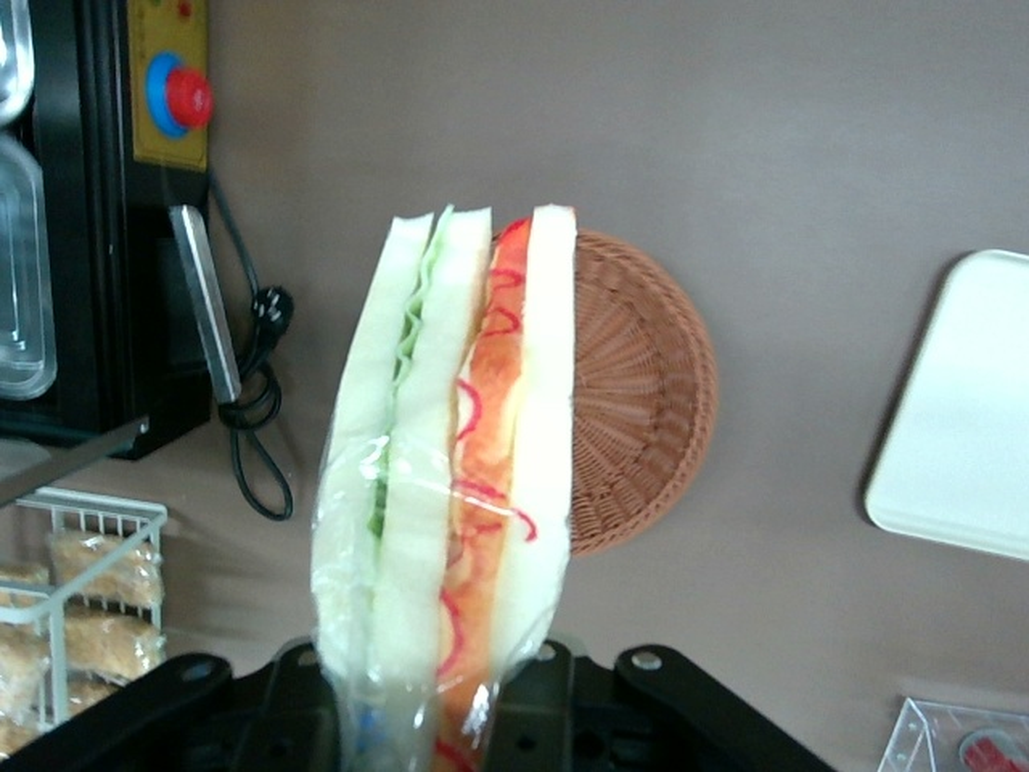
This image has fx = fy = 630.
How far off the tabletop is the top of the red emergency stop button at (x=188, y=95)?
~88 mm
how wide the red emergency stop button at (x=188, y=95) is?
~32 mm
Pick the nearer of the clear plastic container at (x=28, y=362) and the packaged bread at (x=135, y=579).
The clear plastic container
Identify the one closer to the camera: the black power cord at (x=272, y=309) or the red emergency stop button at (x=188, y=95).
The red emergency stop button
